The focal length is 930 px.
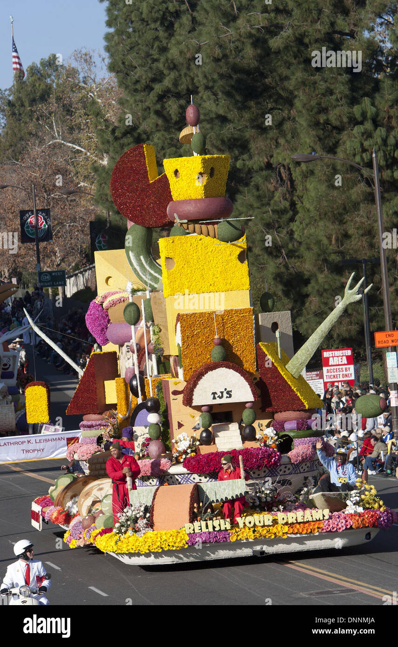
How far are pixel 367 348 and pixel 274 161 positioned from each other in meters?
10.3

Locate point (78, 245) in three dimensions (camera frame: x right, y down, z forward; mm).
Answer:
(-9050, -5853, 69500)

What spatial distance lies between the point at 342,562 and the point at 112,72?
3825 centimetres

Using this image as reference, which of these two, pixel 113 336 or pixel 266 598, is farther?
pixel 113 336

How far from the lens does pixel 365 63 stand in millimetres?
35156

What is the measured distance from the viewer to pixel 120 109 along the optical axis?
58688 millimetres

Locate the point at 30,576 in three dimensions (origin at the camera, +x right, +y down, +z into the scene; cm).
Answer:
(-173, 260, 953)

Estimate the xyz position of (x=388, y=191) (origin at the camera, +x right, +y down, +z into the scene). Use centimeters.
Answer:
(716, -498, 3497)

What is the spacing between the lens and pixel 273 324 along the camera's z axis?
1705cm

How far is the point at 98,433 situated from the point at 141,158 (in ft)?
19.0

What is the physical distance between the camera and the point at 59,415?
3825 centimetres

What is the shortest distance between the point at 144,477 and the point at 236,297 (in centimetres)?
364

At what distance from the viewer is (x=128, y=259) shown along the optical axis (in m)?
19.9

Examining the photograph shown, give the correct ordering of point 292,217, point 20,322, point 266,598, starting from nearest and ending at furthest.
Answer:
point 266,598
point 292,217
point 20,322

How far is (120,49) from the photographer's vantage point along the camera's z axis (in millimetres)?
47906

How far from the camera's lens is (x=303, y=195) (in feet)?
124

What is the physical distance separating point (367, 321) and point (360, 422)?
740 cm

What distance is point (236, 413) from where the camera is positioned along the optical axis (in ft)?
52.1

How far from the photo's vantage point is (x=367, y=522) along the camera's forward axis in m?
14.1

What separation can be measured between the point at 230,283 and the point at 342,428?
10.7 meters

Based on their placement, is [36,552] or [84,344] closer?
[36,552]

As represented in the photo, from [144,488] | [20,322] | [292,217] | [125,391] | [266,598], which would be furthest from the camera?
[20,322]
